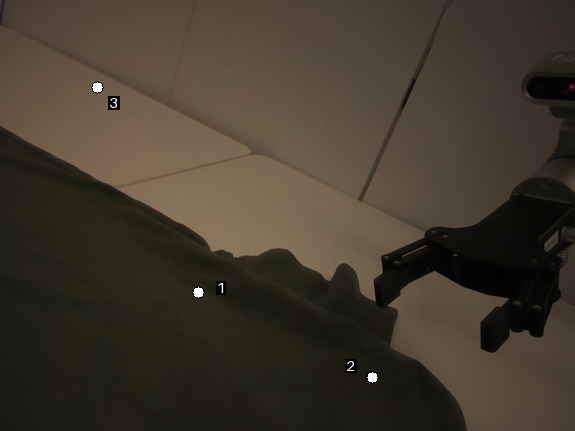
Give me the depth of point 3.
approximately 88.5 cm

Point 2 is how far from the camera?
approximately 42.8 cm

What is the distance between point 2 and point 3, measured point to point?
approximately 67.5 cm

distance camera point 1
approximately 44.6 cm

